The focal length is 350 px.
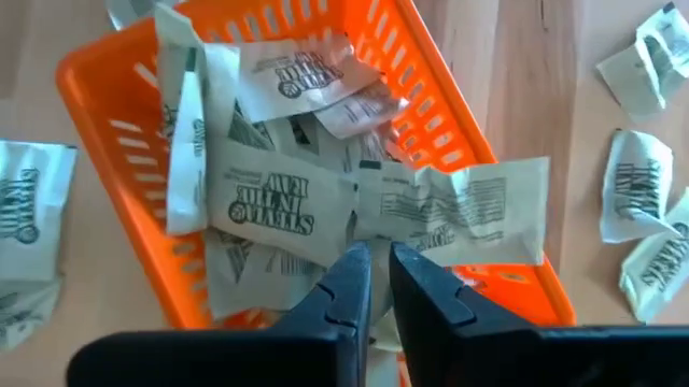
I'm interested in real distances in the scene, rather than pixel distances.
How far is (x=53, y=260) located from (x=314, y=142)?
13.3cm

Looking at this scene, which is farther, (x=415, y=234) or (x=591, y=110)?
(x=591, y=110)

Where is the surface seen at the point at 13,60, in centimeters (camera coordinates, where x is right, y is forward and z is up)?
(-16.0, 16.5, 6.4)

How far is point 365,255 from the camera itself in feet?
0.312

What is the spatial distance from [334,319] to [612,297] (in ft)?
0.568

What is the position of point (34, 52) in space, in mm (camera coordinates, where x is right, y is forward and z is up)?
(-151, 166, 68)

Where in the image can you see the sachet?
[432,249]

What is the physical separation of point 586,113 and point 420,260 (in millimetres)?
145

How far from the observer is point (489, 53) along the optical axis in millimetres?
176

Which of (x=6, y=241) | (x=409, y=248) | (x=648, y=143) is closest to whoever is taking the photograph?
(x=409, y=248)

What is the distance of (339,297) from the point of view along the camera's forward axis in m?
0.069

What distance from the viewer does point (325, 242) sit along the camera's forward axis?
4.61 inches

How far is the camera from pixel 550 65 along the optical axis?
177mm

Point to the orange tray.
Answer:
[433, 99]

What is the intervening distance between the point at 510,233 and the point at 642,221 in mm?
99

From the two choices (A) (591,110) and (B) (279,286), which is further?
(A) (591,110)

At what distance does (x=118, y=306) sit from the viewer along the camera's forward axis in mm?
160

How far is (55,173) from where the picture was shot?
0.160 meters

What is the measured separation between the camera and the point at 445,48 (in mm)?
175
